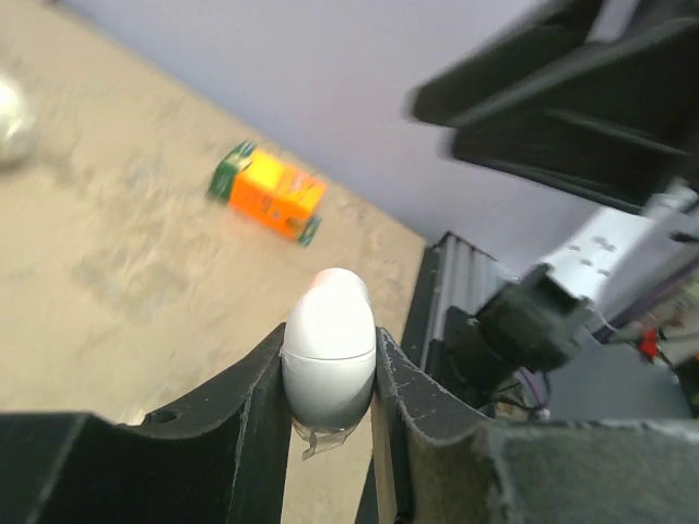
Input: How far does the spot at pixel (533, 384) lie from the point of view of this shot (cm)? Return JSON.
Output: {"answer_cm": 52.5}
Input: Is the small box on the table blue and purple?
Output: No, it's orange and green.
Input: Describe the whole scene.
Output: A dark gripper grasps a white rounded object over a worn tan table. A small orange and green box lies on the table, and part of a pale object shows at the left edge. Blurry black and white equipment fills the right side, with a pale grey wall behind.
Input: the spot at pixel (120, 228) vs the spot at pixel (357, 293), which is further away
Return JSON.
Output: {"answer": "spot at pixel (120, 228)"}
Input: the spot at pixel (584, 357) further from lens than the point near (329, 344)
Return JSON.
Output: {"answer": true}
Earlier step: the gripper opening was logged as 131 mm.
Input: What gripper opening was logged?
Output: The logged gripper opening was 131 mm.
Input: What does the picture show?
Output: A black gripper holds a smooth white rounded object above a tan tabletop, with a small orange and green box further back.
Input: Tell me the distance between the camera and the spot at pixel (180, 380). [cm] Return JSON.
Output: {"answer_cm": 32.5}
